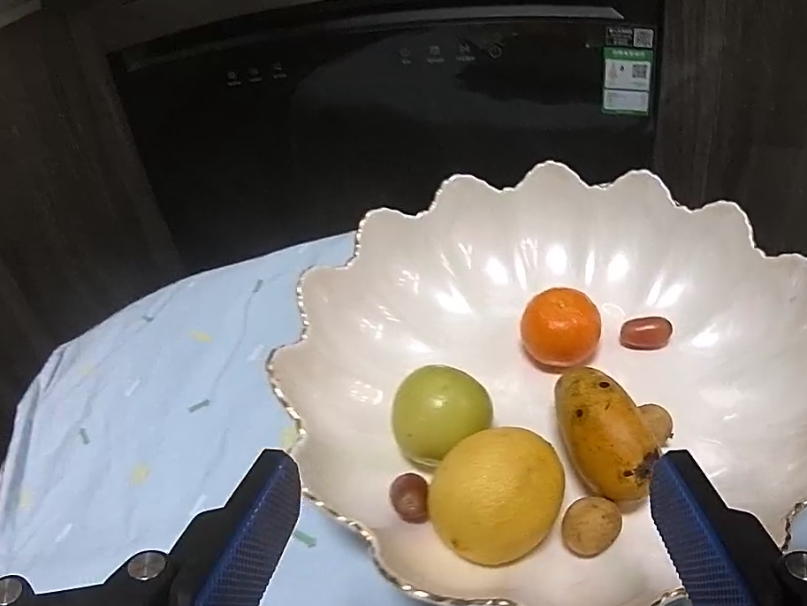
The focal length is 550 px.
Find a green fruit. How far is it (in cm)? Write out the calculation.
Position in the image: (438, 404)
Opposite edges: (395, 439), (476, 381)
Apparent span = sqrt((476 - 395)**2 + (439 - 381)**2) = 100 px
Physical span ~ 4.6 cm
Depth = focal length * physical span / apparent span = 550 * 4.6 / 100 = 25.3 cm
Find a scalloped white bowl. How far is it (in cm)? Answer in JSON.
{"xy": [753, 376], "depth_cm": 26.9}
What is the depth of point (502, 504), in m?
0.196
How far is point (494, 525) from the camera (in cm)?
19.5
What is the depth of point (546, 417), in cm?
28.5
